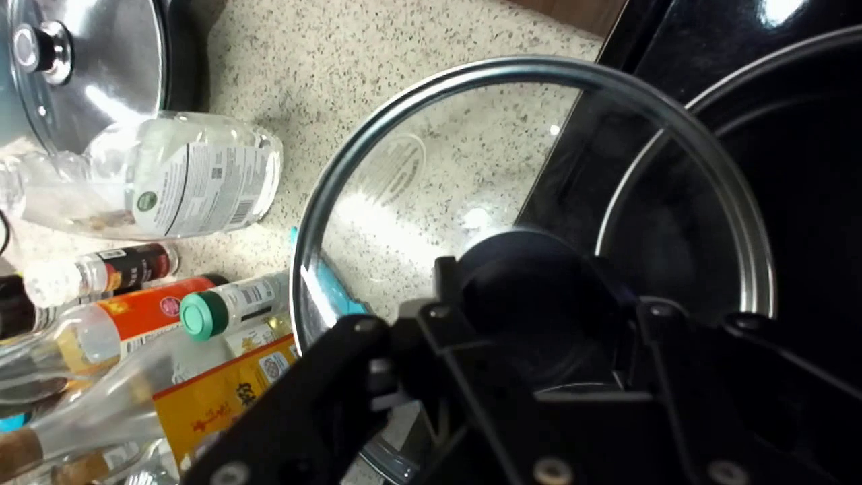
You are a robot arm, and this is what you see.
Which way must the dark knob at 31,41 move to reach the barcode at 244,207, left or right? right
Does the dark knob at 31,41 come in wider than 2.3 cm? (yes/no) yes
With the barcode at 244,207 as the fixed target, is the dark knob at 31,41 moved down or up in the image? down
To get to the dark knob at 31,41, must the lid at 205,315 move right or left in the picture? left
Is the lid at 205,315 less broad than 9.6 cm? (yes/no) yes
